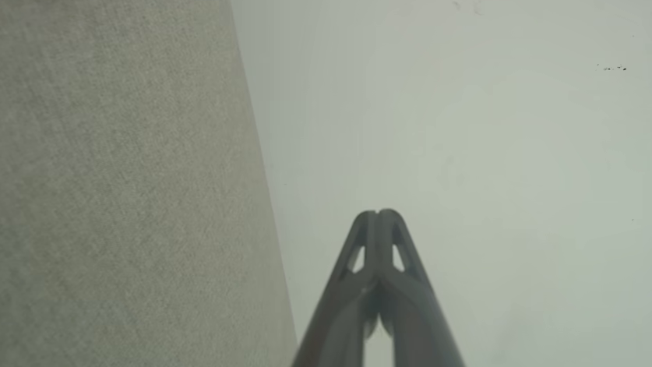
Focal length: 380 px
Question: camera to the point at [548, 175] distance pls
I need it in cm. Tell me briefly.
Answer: The camera is separated from the point at [548, 175] by 62 cm.

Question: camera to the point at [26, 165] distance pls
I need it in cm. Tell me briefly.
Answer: The camera is separated from the point at [26, 165] by 16 cm.

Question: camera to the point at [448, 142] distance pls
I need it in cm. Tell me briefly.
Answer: The camera is separated from the point at [448, 142] by 63 cm.

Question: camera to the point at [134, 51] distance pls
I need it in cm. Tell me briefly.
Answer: The camera is separated from the point at [134, 51] by 21 cm.

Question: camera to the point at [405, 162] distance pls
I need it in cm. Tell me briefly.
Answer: The camera is separated from the point at [405, 162] by 67 cm.

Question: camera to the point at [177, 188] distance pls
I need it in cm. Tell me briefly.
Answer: The camera is separated from the point at [177, 188] by 25 cm.

